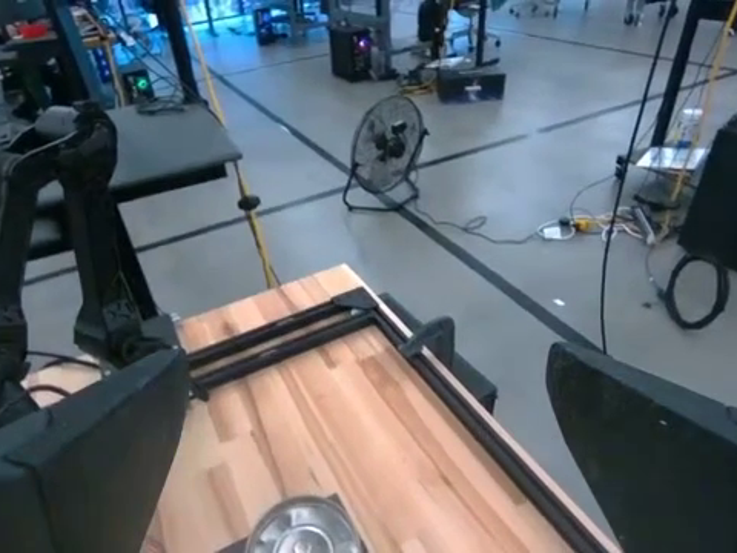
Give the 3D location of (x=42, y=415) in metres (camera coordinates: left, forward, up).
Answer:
(0.048, 0.068, -0.020)

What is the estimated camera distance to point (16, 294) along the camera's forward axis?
48.3cm

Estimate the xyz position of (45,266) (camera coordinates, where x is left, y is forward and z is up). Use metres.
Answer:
(1.849, 2.672, 0.058)

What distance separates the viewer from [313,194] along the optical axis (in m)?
3.22

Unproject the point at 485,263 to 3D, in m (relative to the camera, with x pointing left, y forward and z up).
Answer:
(-0.566, 2.491, 0.064)

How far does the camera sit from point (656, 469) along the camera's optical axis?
80mm

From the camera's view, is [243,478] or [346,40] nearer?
[243,478]

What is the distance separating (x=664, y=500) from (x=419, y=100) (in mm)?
4842

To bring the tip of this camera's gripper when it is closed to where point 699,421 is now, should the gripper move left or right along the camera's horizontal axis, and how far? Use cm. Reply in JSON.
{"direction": "right", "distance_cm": 4.5}

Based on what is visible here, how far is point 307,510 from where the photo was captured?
0.34 metres

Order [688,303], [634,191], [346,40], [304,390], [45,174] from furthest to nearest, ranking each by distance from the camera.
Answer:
[346,40] → [634,191] → [688,303] → [304,390] → [45,174]

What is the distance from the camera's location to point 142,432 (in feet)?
0.26

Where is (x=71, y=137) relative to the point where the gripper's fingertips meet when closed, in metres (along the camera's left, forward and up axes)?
(0.316, 0.389, 0.167)

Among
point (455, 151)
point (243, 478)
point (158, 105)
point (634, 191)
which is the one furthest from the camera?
point (455, 151)

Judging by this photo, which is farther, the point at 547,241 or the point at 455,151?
the point at 455,151

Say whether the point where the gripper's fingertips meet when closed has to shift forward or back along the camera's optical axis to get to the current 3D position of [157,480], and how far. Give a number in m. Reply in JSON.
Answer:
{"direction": "back", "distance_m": 0.022}

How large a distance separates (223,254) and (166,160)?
5.349 feet

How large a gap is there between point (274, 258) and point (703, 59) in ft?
12.48

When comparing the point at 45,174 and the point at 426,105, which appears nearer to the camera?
the point at 45,174

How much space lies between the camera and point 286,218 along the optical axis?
9.768 ft

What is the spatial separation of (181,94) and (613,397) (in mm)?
1607

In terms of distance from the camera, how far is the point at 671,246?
98.18 inches

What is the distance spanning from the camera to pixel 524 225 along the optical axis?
2745 mm

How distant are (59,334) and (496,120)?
3.43 m

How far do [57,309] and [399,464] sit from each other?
7.695 ft

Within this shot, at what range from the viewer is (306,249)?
2.68 m

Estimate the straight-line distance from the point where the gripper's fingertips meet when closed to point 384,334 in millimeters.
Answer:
703
